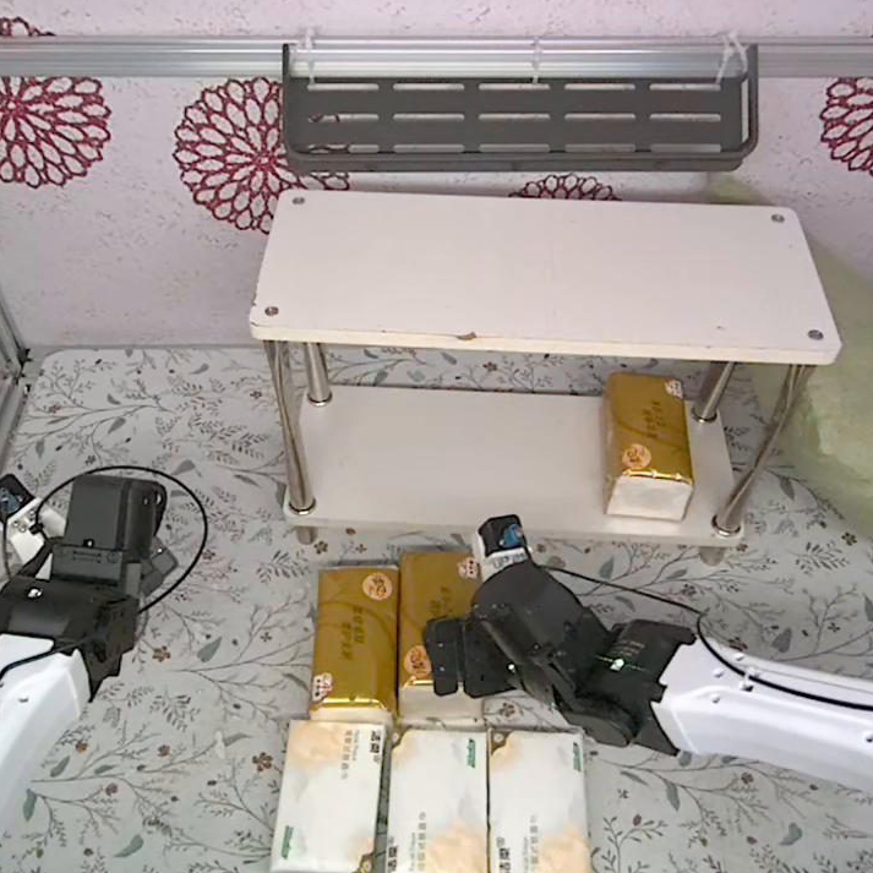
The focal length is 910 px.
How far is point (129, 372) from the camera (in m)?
1.23
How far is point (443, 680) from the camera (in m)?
0.78
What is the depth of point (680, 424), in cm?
98.9
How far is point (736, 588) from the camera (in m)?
1.01
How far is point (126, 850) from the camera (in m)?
0.83
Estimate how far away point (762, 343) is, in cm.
76.3
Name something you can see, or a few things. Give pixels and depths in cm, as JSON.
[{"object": "white two-tier shelf", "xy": [737, 278], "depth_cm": 81.3}]
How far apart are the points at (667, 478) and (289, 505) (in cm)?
40.2
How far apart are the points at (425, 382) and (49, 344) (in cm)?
53.1
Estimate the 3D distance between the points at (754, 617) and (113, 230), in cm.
88.4
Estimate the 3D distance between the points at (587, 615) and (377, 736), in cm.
28.2
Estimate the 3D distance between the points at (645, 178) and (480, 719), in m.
0.66
